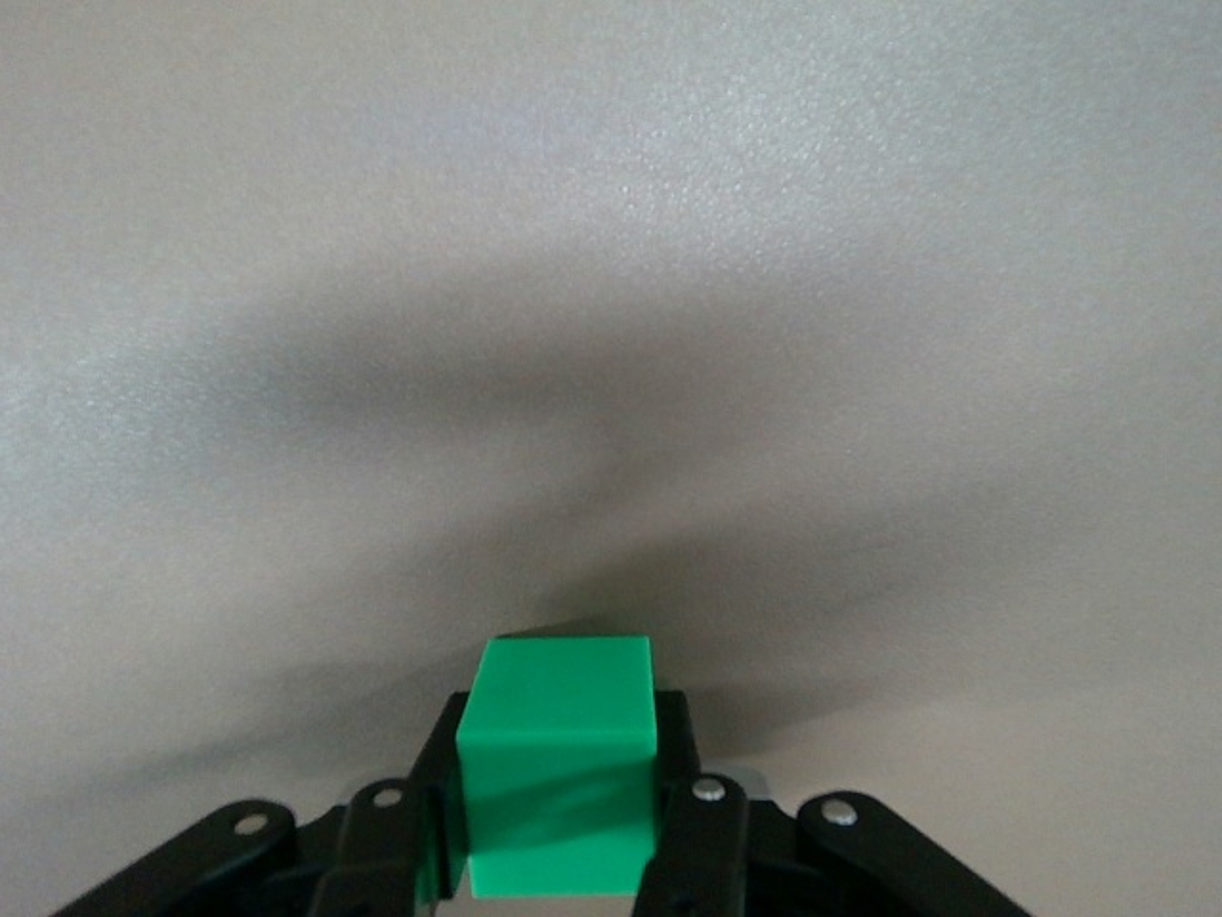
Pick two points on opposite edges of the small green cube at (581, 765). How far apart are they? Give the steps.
Real size ~ 3.3 cm
Edges: (461, 769), (658, 764)
Size in pixels = sqrt((658 - 461)**2 + (769 - 764)**2) = 197 px
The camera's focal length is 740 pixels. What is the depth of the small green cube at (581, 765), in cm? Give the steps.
Depth = focal length * real size / size in pixels = 740 * 3.3 / 197 = 12.4 cm
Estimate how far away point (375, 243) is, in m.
0.14
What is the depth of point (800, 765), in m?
0.17
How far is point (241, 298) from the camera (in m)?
0.14
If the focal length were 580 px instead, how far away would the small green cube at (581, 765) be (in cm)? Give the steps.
Depth = focal length * real size / size in pixels = 580 * 3.3 / 197 = 9.7 cm
